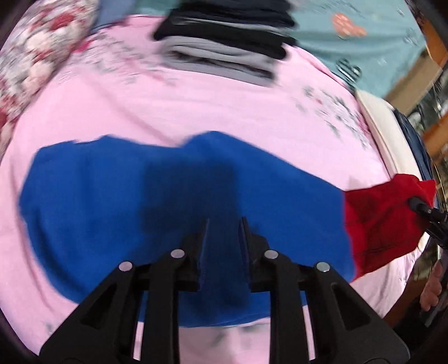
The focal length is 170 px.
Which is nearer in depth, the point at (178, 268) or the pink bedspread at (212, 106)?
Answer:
point at (178, 268)
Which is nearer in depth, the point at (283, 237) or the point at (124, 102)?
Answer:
point at (283, 237)
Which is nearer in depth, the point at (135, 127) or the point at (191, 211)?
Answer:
point at (191, 211)
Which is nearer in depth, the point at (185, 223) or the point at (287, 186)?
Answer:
point at (185, 223)
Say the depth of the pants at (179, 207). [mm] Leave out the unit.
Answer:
153
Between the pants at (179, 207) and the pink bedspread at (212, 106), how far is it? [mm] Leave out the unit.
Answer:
167
